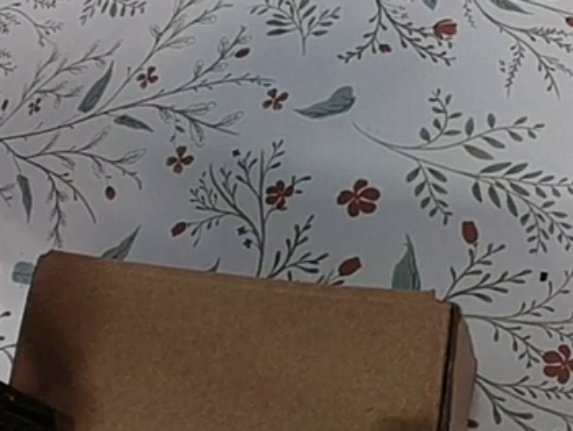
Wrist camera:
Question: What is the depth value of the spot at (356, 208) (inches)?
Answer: 9.0 in

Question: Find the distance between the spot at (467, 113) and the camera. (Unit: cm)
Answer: 22.8 cm

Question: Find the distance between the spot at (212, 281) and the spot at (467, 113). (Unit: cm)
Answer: 15.2 cm

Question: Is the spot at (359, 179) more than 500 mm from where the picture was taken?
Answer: no

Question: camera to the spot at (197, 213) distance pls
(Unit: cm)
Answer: 25.5 cm

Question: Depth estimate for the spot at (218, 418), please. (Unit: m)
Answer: 0.110 m

